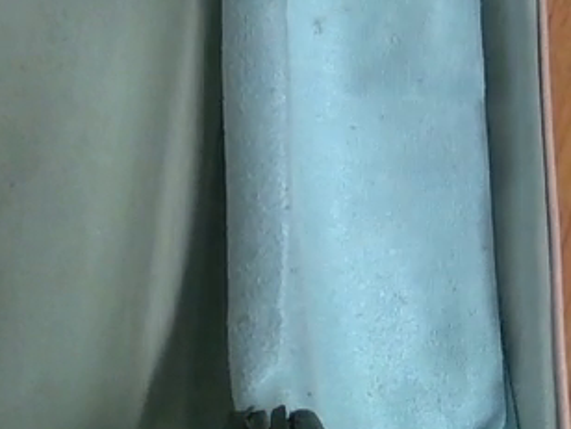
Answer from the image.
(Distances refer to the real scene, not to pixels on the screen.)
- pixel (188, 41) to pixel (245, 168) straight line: 3 cm
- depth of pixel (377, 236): 14 cm
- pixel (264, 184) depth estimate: 12 cm
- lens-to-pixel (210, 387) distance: 13 cm
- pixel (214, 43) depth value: 14 cm
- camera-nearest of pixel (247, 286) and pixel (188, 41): pixel (247, 286)
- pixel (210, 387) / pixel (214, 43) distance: 7 cm
